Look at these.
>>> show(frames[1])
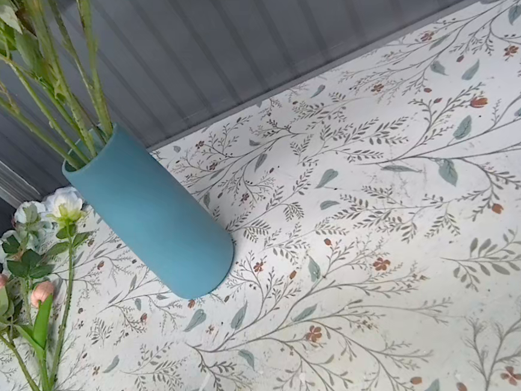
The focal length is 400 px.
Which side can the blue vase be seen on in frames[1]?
left
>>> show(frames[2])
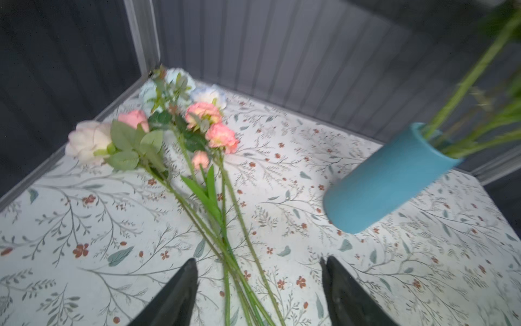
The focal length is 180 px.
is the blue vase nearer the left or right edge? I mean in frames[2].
right
